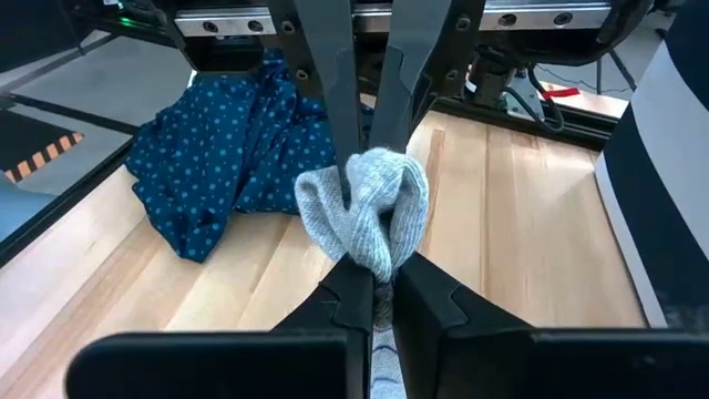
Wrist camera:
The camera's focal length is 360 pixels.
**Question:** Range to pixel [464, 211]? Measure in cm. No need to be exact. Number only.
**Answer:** 38

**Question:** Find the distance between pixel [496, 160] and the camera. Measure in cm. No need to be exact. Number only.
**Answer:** 45

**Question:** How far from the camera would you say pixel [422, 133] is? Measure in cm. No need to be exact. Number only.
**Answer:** 47

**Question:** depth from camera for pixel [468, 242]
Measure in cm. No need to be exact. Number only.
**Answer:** 35

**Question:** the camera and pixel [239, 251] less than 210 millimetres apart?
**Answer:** No

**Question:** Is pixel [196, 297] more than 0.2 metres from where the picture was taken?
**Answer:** Yes

